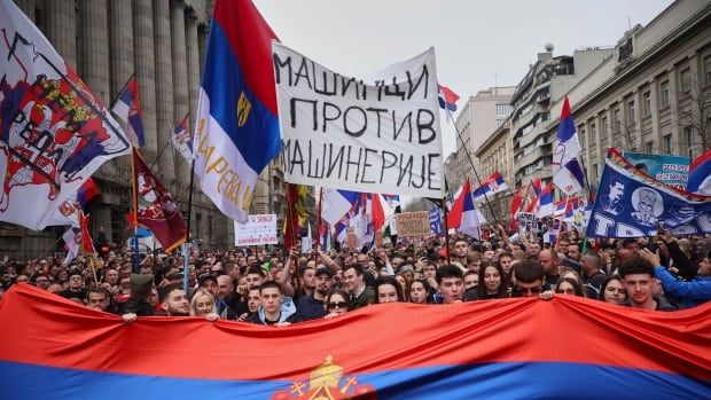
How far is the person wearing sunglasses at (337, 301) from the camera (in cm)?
601.2
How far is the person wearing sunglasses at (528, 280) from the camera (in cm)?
536.3
